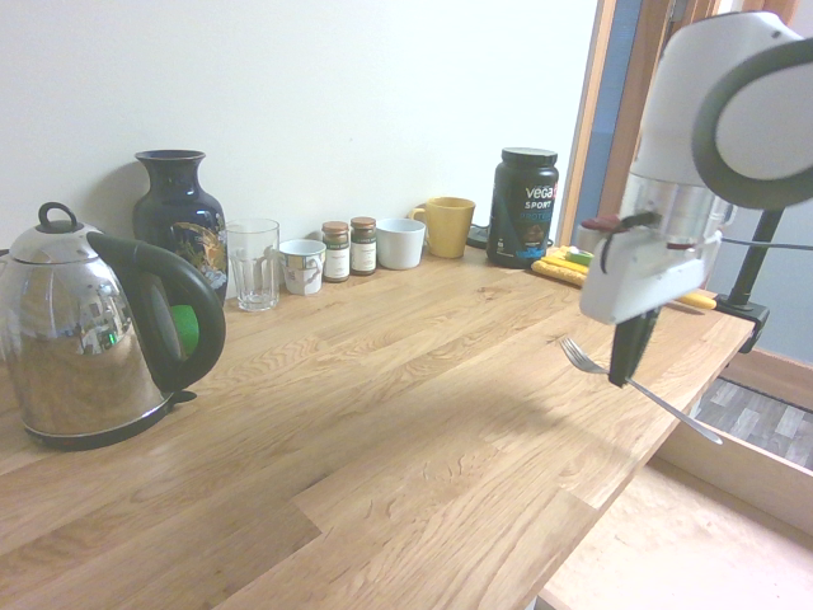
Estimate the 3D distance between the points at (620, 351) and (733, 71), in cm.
28.7
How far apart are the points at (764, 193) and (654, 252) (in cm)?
12.7
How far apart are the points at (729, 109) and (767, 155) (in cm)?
3.8
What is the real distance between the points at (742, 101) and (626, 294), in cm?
17.7
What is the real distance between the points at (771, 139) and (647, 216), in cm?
14.3
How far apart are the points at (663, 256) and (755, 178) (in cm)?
15.7
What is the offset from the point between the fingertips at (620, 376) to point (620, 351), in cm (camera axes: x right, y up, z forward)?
-0.9, 3.0, -2.2
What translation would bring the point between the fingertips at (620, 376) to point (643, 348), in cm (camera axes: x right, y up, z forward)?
1.6, 3.3, -1.9
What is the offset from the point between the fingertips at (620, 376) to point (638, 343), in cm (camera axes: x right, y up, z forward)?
0.4, 3.9, -3.3
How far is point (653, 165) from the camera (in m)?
0.436
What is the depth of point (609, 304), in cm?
43.3
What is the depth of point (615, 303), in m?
0.432
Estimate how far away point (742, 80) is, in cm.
31.2
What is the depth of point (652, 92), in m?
0.433
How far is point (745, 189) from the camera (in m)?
0.326
